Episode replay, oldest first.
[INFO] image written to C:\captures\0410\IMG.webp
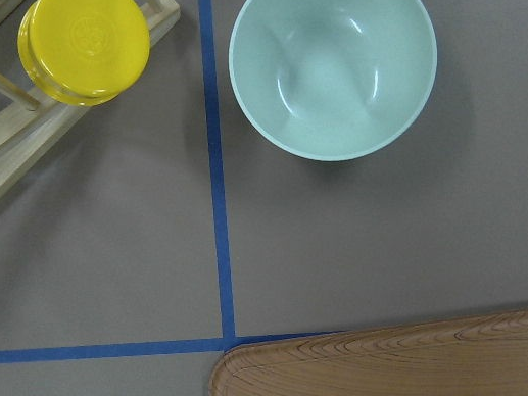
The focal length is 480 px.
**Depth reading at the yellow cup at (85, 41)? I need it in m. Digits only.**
0.269

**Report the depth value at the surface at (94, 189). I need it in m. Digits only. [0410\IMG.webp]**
0.367

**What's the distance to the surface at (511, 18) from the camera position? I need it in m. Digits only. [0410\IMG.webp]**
0.358

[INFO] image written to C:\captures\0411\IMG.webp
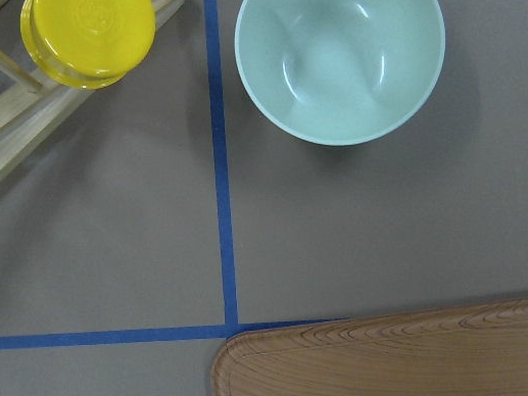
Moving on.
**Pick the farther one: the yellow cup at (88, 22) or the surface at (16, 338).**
surface at (16, 338)

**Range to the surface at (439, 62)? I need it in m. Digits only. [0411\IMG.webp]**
0.301

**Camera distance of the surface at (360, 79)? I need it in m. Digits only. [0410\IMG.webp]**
0.353

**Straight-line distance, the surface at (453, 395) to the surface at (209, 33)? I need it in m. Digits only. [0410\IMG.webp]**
0.323

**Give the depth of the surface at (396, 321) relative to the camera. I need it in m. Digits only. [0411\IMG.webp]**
0.345

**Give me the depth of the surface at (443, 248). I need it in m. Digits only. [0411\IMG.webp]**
0.354

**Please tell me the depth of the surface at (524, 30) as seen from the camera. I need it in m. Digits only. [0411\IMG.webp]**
0.356

